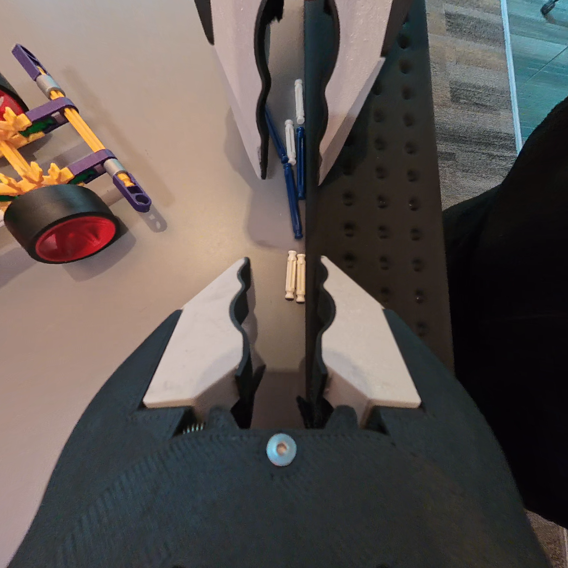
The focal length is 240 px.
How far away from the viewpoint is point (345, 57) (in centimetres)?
10.2

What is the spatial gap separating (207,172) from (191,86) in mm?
67

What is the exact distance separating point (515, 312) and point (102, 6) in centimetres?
36.6

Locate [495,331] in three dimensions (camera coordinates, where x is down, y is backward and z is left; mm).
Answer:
(36, -182, -161)

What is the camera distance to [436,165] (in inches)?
6.80

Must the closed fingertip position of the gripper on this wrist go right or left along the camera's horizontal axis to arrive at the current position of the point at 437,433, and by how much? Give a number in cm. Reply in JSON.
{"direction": "right", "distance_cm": 3.5}

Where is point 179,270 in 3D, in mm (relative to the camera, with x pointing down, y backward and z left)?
(-9, -157, 69)

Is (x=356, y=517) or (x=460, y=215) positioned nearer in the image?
(x=356, y=517)

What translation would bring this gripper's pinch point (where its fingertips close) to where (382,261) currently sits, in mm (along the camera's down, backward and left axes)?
(1, -6, -65)

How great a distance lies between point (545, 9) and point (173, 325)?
3047mm

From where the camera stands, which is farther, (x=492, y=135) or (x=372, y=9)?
(x=492, y=135)

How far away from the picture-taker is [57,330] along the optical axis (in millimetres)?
142

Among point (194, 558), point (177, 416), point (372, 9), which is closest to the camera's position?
point (194, 558)

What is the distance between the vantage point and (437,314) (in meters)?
0.159

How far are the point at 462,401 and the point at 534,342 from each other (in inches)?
5.90

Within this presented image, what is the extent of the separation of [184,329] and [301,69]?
22.0 centimetres

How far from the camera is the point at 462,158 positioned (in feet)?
4.575

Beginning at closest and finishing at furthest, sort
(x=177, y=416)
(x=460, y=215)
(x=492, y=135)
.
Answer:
(x=177, y=416) < (x=460, y=215) < (x=492, y=135)

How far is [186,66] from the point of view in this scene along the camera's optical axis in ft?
0.575

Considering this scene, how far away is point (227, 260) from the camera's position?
6.42 inches

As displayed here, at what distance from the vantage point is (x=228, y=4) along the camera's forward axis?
96mm

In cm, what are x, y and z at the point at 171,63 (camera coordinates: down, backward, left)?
(-16.1, -17.4, 8.2)

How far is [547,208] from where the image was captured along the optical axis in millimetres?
158

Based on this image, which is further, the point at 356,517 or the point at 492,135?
the point at 492,135

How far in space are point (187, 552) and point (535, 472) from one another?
0.257 m

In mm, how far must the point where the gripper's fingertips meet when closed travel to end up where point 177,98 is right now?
142

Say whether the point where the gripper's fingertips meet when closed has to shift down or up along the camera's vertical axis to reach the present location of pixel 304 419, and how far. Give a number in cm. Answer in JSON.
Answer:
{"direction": "down", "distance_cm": 10.3}
